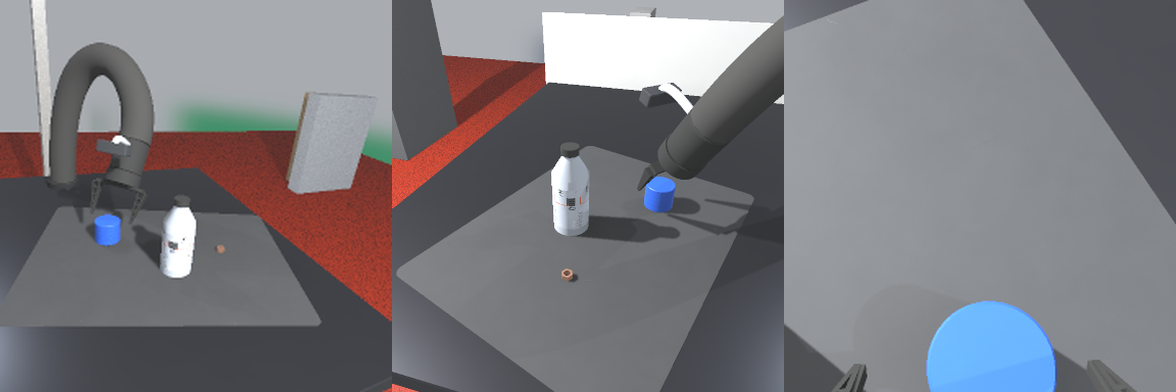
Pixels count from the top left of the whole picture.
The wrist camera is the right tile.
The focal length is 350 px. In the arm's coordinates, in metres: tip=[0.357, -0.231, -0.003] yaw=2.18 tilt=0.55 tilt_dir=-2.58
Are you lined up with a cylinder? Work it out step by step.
Cylinder: pixel (991, 369)
Spot straight below the gripper: (974, 366)
Gap right in the picture ≈ 0.007 m
Gap up in the picture ≈ -0.002 m
Picture right, in the arm's axes = (cos(yaw), sin(yaw)) = (cos(2.18), sin(2.18)) = (-0.572, 0.820)
Picture up, in the arm's axes = (-sin(yaw), cos(yaw)) = (-0.820, -0.572)
Move = gap right × picture right + gap up × picture up = 0.007 × (-0.572, 0.820) + (-0.002) × (-0.820, -0.572) = (-0.002, 0.007) m
New position = tip + move = (0.357, -0.231) + (-0.002, 0.007) = (0.355, -0.224) m
Distance to move = √((-0.002)² + 0.007²) = 0.007 m
Lined up (within 0.02 m)? 0.007 < 0.02, so yes
